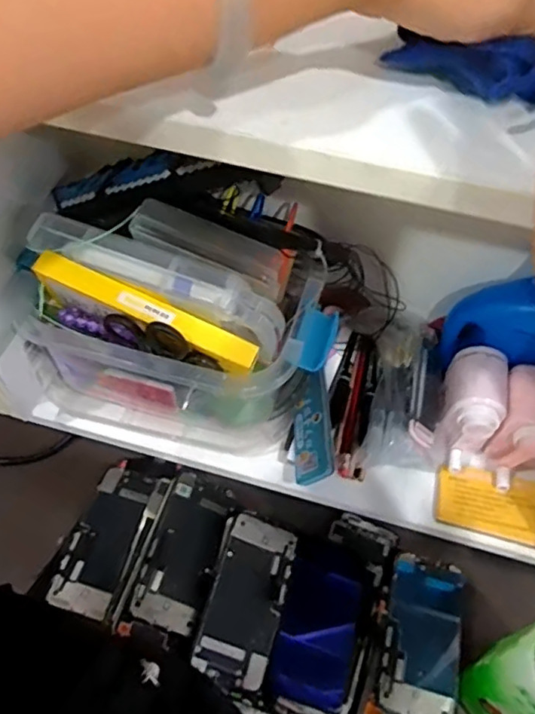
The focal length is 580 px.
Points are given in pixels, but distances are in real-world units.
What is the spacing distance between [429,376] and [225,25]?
406 mm

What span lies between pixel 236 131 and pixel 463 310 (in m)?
0.347

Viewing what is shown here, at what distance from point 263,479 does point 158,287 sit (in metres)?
0.213

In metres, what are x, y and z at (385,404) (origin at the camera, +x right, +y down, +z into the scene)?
(0.108, 0.043, 0.526)

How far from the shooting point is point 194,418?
1.757 feet

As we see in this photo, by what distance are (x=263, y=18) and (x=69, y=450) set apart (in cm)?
56.0

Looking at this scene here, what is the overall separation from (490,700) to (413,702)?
67 mm

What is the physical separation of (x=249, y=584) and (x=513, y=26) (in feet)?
1.593

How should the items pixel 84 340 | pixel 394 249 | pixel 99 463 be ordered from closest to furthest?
pixel 84 340 → pixel 394 249 → pixel 99 463

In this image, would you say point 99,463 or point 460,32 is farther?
point 99,463

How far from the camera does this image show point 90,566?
1.810 ft

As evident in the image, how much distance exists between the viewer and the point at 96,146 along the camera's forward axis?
50.9 centimetres

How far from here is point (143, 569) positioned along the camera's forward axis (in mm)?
536

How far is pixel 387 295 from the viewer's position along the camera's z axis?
0.542 m

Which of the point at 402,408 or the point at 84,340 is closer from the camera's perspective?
the point at 84,340

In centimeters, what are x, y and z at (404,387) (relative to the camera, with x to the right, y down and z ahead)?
(12.6, 2.8, 52.9)

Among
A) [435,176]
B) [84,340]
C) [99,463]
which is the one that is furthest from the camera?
[99,463]

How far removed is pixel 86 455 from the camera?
66.2 centimetres

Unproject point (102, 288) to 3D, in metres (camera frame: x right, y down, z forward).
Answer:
(-0.120, -0.050, 0.421)

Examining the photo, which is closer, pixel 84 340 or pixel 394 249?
pixel 84 340

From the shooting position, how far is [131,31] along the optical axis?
195 mm

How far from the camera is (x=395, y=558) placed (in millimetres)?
593

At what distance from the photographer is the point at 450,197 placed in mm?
238
